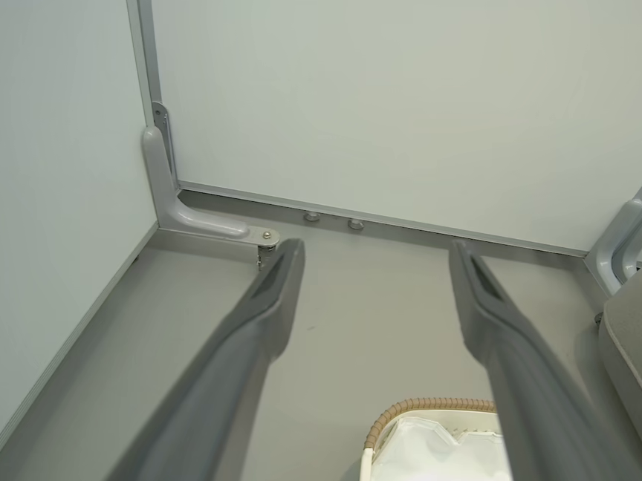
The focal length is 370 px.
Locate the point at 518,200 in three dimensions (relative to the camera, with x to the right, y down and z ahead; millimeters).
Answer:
(402, -83, 699)

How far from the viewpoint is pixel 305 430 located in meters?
0.501

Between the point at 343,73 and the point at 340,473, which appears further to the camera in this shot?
the point at 343,73

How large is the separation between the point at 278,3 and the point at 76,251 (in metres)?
0.431

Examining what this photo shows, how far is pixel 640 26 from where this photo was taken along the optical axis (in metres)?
0.482

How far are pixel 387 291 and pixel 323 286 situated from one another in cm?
12.5

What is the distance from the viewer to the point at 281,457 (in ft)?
1.554

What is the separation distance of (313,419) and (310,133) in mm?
464

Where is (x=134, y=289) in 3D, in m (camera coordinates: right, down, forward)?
(-0.307, 0.082, 0.643)

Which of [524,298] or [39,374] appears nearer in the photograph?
[39,374]

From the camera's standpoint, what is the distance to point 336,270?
727 mm

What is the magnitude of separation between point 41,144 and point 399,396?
1.769ft

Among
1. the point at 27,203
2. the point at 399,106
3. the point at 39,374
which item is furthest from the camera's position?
the point at 399,106

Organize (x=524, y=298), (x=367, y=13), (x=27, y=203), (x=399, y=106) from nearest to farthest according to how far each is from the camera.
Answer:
(x=27, y=203)
(x=367, y=13)
(x=399, y=106)
(x=524, y=298)

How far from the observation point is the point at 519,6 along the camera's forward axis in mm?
491

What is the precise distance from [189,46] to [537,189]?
67.6 centimetres

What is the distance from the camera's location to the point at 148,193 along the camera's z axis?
0.604m

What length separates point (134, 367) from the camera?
0.546 metres

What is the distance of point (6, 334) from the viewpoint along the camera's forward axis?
0.379 m

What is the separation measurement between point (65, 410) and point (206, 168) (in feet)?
1.436

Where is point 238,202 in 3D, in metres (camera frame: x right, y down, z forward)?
(-0.179, -0.085, 0.826)

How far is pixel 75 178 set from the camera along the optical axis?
0.432 metres

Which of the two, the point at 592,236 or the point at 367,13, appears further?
the point at 592,236
